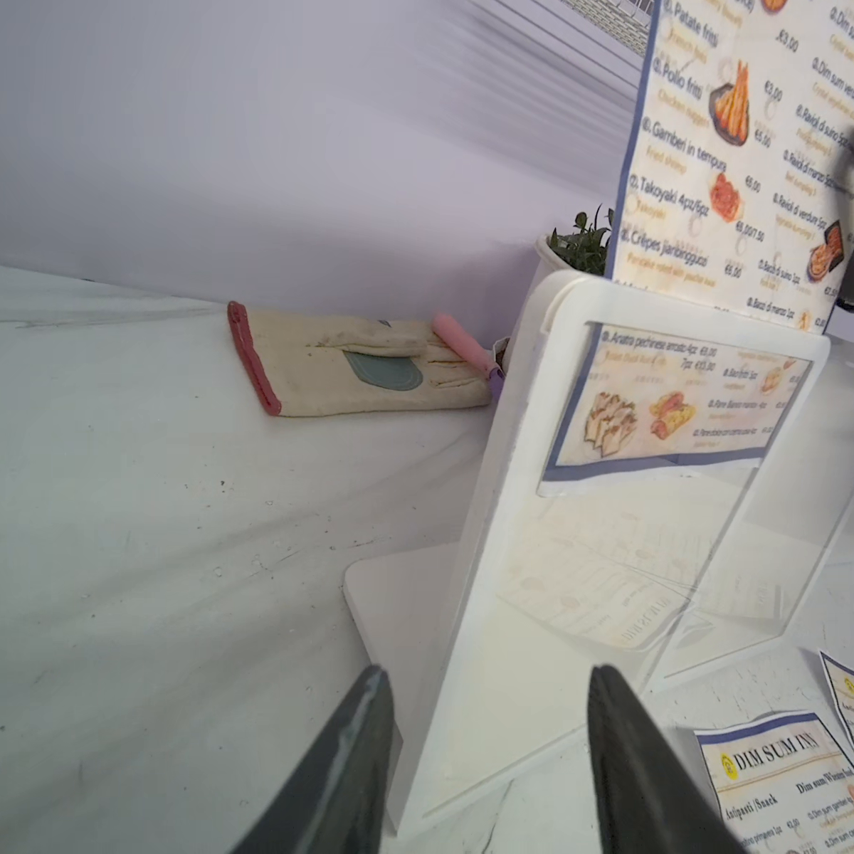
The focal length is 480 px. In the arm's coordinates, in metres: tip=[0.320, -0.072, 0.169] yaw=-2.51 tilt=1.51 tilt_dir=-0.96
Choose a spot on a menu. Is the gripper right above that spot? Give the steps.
Menu: pixel (672, 401)
Spot straight below the gripper: below the picture
Gap right in the picture ≈ 0.048 m
Gap up in the picture ≈ 0.085 m
Picture right, in the arm's axes = (cos(yaw), sin(yaw)) = (cos(-2.51), sin(-2.51)) = (-0.807, -0.590)
Picture up, in the arm's axes = (-sin(yaw), cos(yaw)) = (0.590, -0.807)
Move = gap right × picture right + gap up × picture up = 0.048 × (-0.807, -0.590) + 0.085 × (0.590, -0.807) = (0.011, -0.097) m
New position = tip + move = (0.320, -0.072) + (0.011, -0.097) = (0.331, -0.169) m
Length of the move = √(0.011² + (-0.097)²) = 0.098 m
Lined up (within 0.02 m)? 0.098 ≥ 0.02, so no
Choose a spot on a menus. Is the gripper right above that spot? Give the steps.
Menus: pixel (743, 193)
Spot straight below the gripper: below the picture
Gap right in the picture ≈ 0.046 m
Gap up in the picture ≈ 0.111 m
Picture right, in the arm's axes = (cos(yaw), sin(yaw)) = (cos(-2.51), sin(-2.51)) = (-0.807, -0.590)
Picture up, in the arm's axes = (-sin(yaw), cos(yaw)) = (0.590, -0.807)
Move = gap right × picture right + gap up × picture up = 0.046 × (-0.807, -0.590) + 0.111 × (0.590, -0.807) = (0.028, -0.117) m
New position = tip + move = (0.320, -0.072) + (0.028, -0.117) = (0.348, -0.189) m
Length of the move = √(0.028² + (-0.117)²) = 0.120 m
Lined up (within 0.02 m)? 0.120 ≥ 0.02, so no
